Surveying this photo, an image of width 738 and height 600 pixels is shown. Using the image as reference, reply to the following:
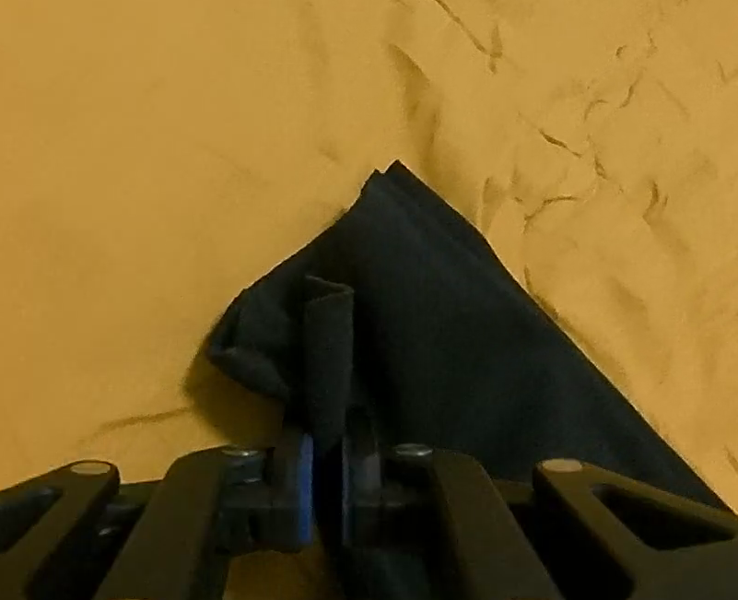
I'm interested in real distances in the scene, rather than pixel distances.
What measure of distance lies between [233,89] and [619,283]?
0.632 ft

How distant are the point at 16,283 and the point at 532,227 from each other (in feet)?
0.675

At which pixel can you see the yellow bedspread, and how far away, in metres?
(52, 55), 0.190 metres

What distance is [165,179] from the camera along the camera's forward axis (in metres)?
0.196

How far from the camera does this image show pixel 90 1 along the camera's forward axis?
207 mm

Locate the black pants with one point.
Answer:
[449, 340]

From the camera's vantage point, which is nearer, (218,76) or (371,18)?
(218,76)

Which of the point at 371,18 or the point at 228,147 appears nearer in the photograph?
the point at 228,147

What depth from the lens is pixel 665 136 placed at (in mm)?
417

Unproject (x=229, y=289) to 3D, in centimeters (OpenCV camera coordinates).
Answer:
(-3.9, -0.3, 19.3)

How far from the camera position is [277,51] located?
0.247 meters

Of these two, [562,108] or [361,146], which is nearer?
[361,146]

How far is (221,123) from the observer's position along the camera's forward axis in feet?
0.712

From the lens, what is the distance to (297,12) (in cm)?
26.3

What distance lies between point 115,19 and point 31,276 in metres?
0.103

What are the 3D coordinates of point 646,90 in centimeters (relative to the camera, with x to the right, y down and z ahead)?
(19.6, -14.3, 43.9)

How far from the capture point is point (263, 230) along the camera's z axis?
0.681 ft

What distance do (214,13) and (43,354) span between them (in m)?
0.150

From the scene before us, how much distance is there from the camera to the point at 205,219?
198 mm
